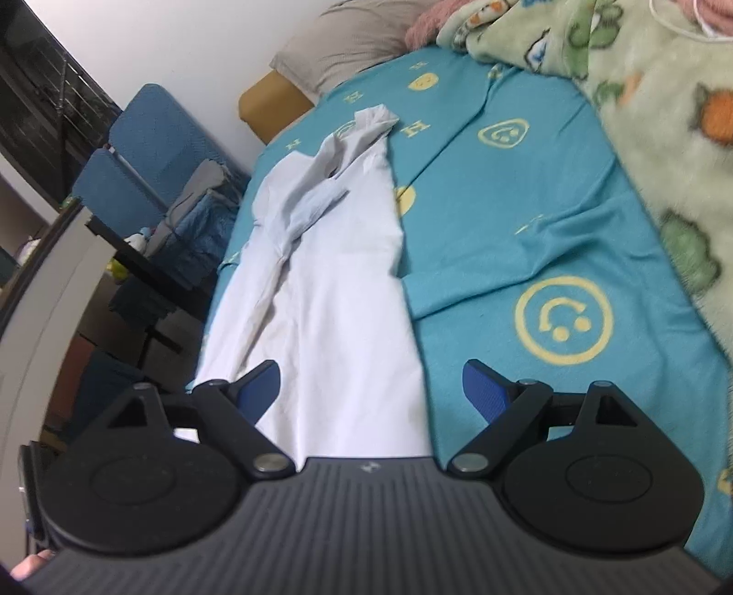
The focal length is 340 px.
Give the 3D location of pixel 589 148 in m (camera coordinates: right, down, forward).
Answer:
(0.240, -0.148, 0.303)

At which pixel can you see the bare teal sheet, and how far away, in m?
[527, 238], 0.263 m

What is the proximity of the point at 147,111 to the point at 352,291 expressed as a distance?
1324 mm

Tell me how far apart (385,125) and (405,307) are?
366 millimetres

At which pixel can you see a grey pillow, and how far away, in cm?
(348,51), 83.2 cm

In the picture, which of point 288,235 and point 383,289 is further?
point 288,235

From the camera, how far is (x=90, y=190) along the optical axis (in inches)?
45.19

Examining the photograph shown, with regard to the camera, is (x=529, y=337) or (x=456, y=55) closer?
(x=529, y=337)

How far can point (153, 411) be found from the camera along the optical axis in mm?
64

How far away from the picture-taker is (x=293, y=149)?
794 mm

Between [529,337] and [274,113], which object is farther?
[274,113]

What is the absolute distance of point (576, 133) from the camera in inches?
12.91

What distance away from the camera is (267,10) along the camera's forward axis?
87.0 cm

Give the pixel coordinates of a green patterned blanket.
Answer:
(664, 137)

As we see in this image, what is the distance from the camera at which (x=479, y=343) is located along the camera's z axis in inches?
9.65

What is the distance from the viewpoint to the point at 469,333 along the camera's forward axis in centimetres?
25.4

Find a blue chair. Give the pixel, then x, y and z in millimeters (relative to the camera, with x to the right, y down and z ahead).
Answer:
[151, 151], at (-917, -542, 1128)

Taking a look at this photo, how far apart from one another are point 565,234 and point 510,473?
0.241 m

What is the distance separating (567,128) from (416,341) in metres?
0.321

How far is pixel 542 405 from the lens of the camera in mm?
75

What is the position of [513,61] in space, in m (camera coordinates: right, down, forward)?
(0.240, -0.379, 0.460)
